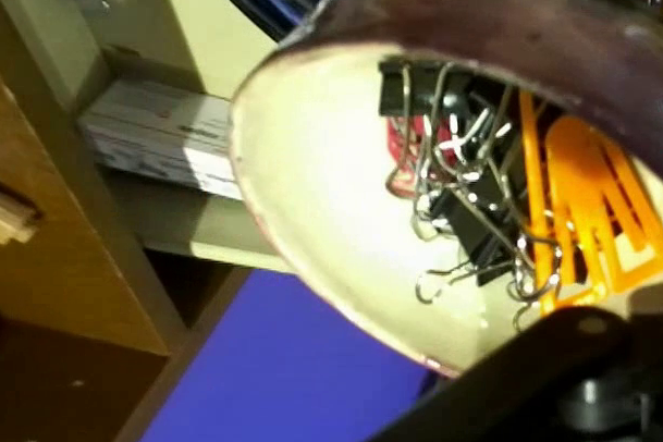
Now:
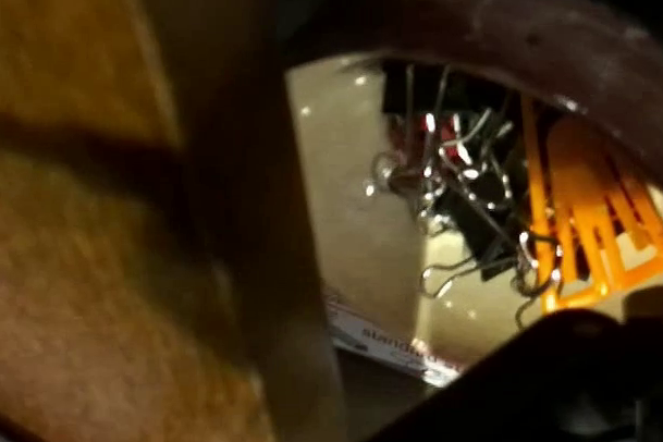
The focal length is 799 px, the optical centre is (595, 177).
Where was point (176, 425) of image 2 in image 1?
[2, 130]
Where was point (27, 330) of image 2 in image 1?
out of view
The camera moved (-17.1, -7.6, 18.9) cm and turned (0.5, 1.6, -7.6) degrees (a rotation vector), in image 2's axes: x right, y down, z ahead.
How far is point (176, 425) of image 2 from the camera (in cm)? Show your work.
Match in image 1: (2, 130)
Lens distortion: small
Corrected for the turn = (2, 130) rotated by (-0.5, -1.6, 7.6) degrees = (-21, 55)
Parallax in y = 55 - 425 = -370 px
Pixels from centre = 55 - 177 = -122 px
Depth = (focal length × move down - pixels from centre × move ahead) / parallax = (799 × (-7.6) - (-122) × 18.9) / (-370) = (-6072.4 - (-2305.8)) / (-370) = -3766.6 / (-370) = 10.2 cm
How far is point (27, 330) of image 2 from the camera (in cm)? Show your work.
Match in image 1: out of view, so can't triangulate
Depth ≈ 9.6 cm
